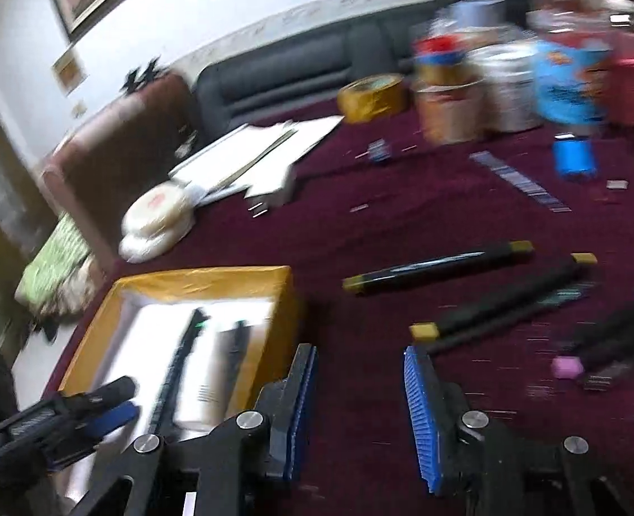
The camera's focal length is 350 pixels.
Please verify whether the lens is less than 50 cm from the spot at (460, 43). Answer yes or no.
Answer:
Yes
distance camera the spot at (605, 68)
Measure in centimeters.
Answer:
About 24.5 cm.
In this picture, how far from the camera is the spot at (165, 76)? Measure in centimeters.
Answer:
Roughly 156.4 cm.
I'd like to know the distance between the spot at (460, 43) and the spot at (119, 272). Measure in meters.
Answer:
Approximately 0.533 m.
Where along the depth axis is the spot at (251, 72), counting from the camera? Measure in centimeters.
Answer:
Depth: 139.9 cm.
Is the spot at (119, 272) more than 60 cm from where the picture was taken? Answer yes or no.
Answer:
No
